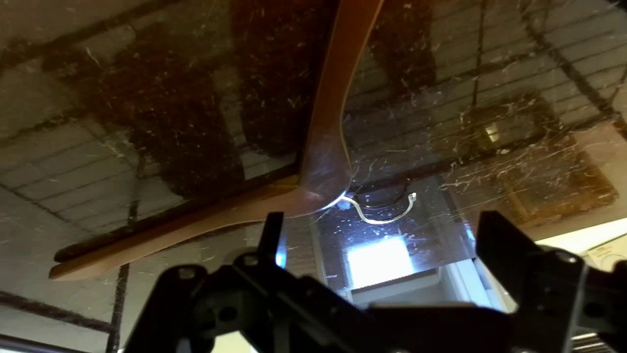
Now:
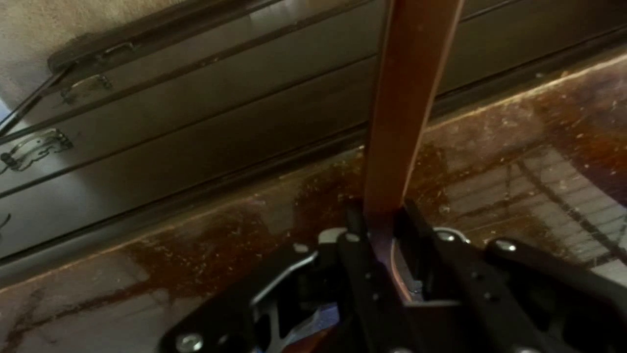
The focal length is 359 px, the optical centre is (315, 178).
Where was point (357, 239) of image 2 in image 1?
on the gripper
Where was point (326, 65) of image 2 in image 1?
out of view
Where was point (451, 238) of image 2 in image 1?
on the gripper
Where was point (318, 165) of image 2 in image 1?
moved
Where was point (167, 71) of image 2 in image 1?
out of view
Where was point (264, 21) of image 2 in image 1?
out of view
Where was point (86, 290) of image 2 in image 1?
out of view
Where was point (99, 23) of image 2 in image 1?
out of view
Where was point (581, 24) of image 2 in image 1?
out of view
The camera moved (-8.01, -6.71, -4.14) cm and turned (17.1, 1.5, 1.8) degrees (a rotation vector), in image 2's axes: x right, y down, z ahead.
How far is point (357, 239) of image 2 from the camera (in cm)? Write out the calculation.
In image 1: it moves with the camera, so can't triangulate
Estimated depth: about 12.7 cm
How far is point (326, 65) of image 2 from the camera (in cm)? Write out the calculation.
In image 1: out of view, so can't triangulate
Estimated depth: about 31.6 cm
